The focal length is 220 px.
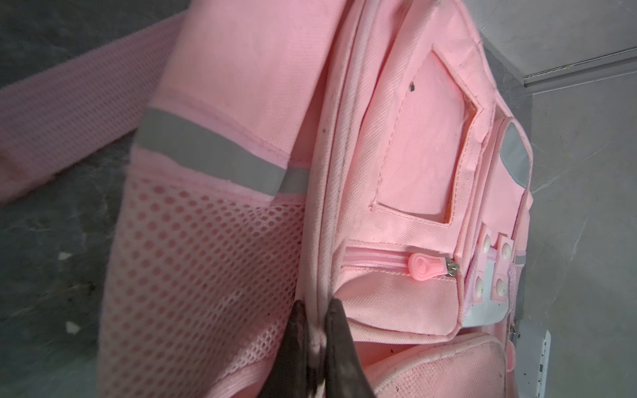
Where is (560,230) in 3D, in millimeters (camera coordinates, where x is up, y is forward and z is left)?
(-81, 496, -541)

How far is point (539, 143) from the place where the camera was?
51.4cm

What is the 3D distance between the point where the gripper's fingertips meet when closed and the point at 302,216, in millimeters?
41

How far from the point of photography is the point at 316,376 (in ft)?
0.213

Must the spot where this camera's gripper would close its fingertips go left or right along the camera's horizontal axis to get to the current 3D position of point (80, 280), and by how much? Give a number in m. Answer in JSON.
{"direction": "left", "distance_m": 0.083}

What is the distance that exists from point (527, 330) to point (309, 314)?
0.612 metres

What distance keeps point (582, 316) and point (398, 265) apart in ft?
2.134

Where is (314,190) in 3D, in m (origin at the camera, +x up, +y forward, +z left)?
(0.000, 0.087, 0.001)

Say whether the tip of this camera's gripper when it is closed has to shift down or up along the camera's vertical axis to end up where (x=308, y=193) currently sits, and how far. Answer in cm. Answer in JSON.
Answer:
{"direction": "up", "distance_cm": 5.0}

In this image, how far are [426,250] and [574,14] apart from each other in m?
0.418

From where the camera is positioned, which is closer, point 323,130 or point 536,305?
point 323,130

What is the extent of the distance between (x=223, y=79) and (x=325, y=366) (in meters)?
0.087

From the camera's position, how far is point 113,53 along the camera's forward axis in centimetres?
7.9

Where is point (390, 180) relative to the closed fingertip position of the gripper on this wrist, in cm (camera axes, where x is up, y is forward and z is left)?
(5.6, 3.1, -4.1)

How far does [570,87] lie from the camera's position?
0.475 metres

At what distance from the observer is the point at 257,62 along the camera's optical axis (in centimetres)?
7.4

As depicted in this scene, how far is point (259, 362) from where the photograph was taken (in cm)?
9.1

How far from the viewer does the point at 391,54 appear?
102 millimetres

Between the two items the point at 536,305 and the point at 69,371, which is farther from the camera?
the point at 536,305

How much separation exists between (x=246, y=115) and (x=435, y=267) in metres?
0.147

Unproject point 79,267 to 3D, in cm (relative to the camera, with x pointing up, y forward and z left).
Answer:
(-2.5, 7.7, 8.3)

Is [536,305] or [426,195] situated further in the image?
[536,305]

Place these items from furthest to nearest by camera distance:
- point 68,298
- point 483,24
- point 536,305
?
point 536,305
point 483,24
point 68,298

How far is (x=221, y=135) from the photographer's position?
0.072m

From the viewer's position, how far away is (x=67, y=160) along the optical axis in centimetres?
7.5

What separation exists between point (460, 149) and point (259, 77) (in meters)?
0.157

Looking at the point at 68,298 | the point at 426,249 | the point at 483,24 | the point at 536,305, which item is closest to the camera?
the point at 68,298
